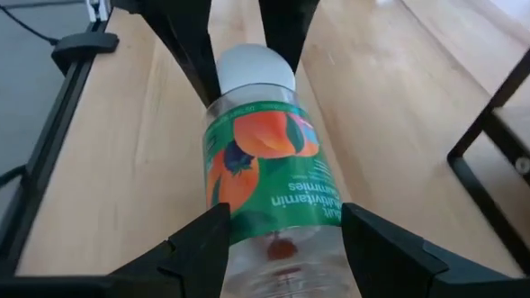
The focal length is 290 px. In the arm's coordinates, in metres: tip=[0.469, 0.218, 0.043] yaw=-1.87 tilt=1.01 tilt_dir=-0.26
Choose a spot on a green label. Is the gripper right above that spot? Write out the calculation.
Green label: at (268, 174)
Spot straight below the gripper: (289, 214)
Offset right in the image ≈ -0.008 m
Offset up in the image ≈ 0.011 m
Image right, in the arm's axes = (cos(yaw), sin(yaw)) = (cos(-1.87), sin(-1.87)) = (-0.295, -0.956)
Image up, in the arm's axes = (-sin(yaw), cos(yaw)) = (0.956, -0.295)
Move = offset right * image right + offset up * image up = -0.008 * (-0.295, -0.956) + 0.011 * (0.956, -0.295) = (0.013, 0.004) m
Target = tip + move = (0.469, 0.218) + (0.013, 0.004) = (0.482, 0.222) m
Distance to move = sqrt(0.013^2 + 0.004^2) = 0.014 m
Lined up (within 0.02 m)? 0.014 < 0.02, so yes
